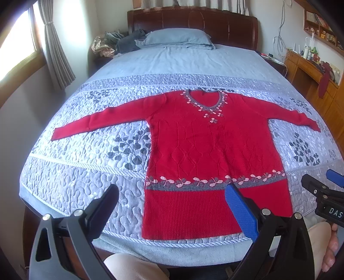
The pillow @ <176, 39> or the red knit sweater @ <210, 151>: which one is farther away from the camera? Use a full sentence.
For the pillow @ <176, 39> versus the red knit sweater @ <210, 151>, the deeper object is the pillow.

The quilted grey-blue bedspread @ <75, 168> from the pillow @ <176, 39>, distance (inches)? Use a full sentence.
Measured in 3D, the distance from the quilted grey-blue bedspread @ <75, 168> to the pillow @ <176, 39> is 56.9 in.

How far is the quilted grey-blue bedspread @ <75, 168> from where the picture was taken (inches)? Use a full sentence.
Relative to the camera, the quilted grey-blue bedspread @ <75, 168> sits at a depth of 12.4 in.

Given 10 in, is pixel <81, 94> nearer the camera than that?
No.

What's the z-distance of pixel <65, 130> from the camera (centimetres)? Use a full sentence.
The depth of pixel <65, 130> is 42.2 cm.

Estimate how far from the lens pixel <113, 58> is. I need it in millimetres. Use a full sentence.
From the lens, pixel <113, 58> is about 1051 mm away.

